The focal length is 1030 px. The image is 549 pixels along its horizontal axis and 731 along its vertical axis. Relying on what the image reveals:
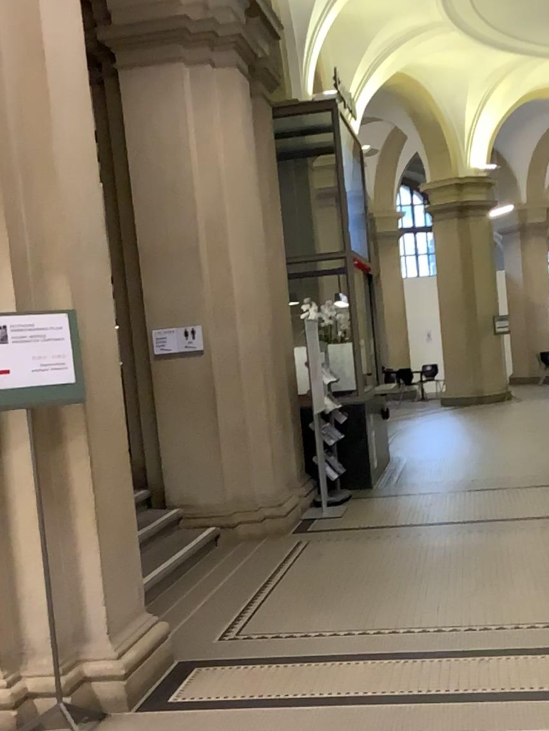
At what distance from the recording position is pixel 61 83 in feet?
16.1

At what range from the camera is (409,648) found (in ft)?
15.9

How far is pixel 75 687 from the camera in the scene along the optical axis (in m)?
4.58

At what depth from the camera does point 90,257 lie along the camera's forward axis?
16.1 feet

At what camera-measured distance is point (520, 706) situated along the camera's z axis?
4075 millimetres

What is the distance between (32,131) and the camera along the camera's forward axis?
474 cm

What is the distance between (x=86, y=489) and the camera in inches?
182

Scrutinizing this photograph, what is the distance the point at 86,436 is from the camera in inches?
184
